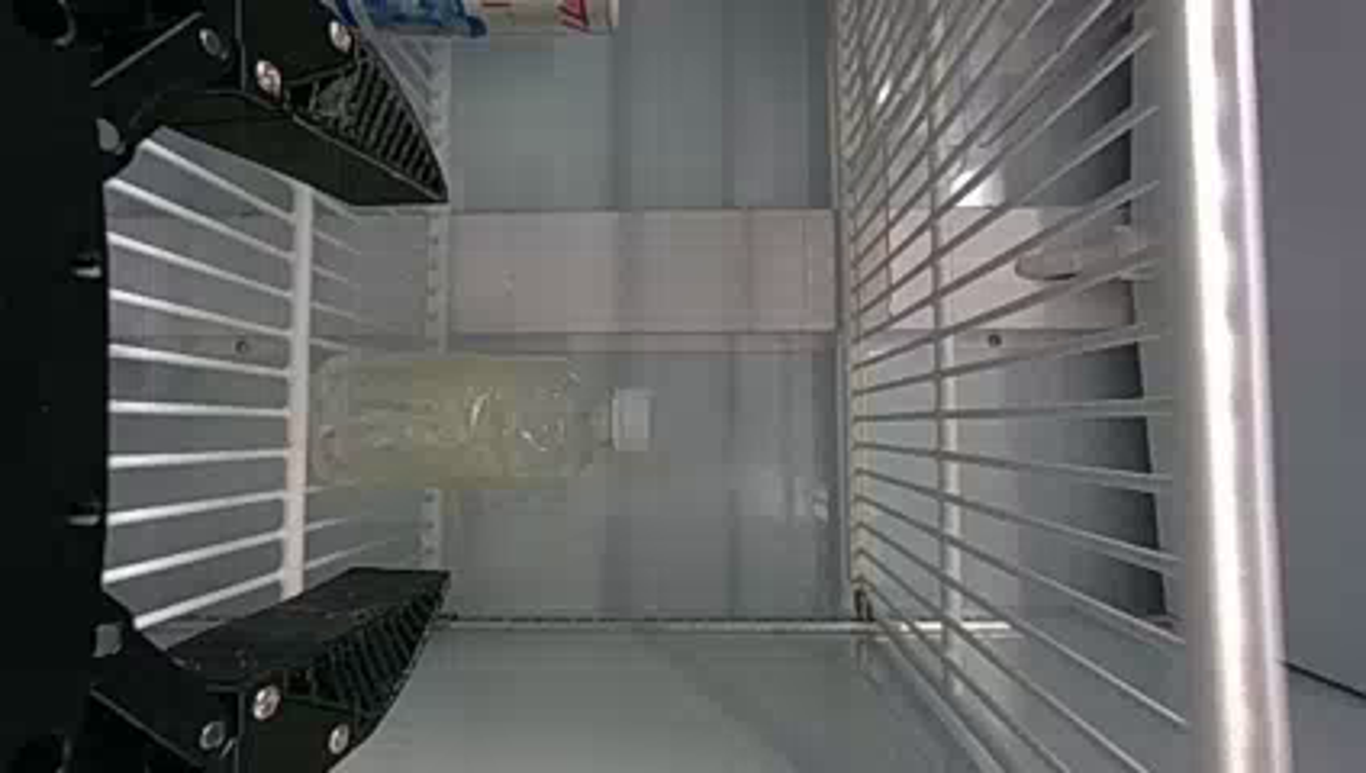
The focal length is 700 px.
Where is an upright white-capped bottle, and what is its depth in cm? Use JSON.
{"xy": [481, 423], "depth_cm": 31.0}
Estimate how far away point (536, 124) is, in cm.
50.0
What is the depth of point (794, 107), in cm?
49.8
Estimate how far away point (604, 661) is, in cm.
37.8
